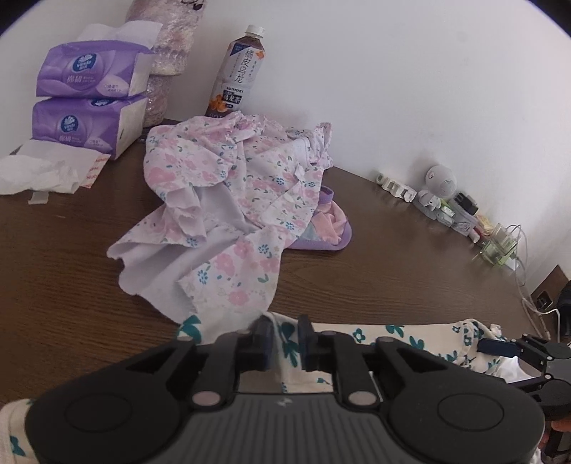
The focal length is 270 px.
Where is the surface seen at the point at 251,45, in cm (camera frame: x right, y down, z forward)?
(-5.4, -33.6, 31.6)

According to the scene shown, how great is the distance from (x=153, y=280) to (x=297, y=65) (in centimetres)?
45.6

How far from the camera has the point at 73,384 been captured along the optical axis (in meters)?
0.051

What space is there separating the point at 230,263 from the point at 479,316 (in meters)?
0.398

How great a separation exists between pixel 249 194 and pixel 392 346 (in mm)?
231

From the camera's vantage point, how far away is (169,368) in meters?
0.070

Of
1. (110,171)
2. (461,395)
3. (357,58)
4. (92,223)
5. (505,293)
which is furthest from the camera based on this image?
(505,293)

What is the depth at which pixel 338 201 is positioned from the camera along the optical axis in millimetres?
403

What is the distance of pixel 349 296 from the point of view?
0.247 metres

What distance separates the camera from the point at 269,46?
363 mm

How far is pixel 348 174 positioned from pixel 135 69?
1.503 feet

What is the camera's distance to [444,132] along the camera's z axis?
0.518 m

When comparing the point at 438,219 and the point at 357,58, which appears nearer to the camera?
the point at 357,58

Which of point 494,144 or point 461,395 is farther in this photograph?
point 494,144

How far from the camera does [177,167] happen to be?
0.217 meters

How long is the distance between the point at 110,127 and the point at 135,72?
6.8 centimetres

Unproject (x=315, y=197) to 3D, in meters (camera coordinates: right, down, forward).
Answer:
(0.040, -0.079, 0.336)

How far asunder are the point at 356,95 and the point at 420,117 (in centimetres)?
17.3

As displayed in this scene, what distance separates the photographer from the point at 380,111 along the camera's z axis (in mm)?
478

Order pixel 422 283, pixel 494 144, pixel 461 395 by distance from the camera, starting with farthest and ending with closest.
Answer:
pixel 494 144, pixel 422 283, pixel 461 395

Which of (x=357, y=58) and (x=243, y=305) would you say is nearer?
(x=243, y=305)

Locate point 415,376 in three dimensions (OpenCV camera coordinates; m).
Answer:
(0.038, 0.035, 0.065)

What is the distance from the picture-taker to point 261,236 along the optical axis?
227 millimetres
